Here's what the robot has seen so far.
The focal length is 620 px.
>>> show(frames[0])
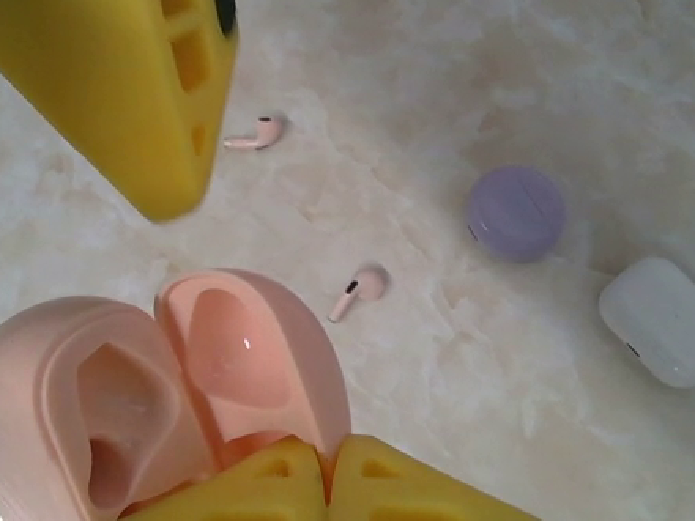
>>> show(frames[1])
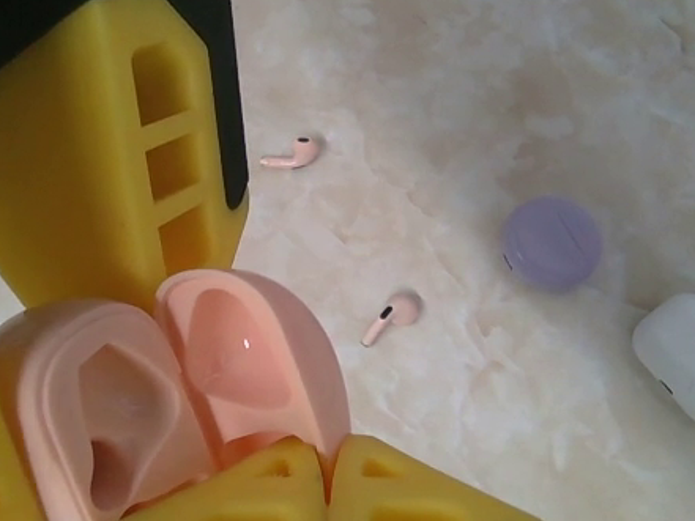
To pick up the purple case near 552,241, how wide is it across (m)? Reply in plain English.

It measures about 0.048 meters.

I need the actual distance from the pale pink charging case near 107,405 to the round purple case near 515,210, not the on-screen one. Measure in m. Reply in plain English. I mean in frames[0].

Straight line: 0.261 meters.

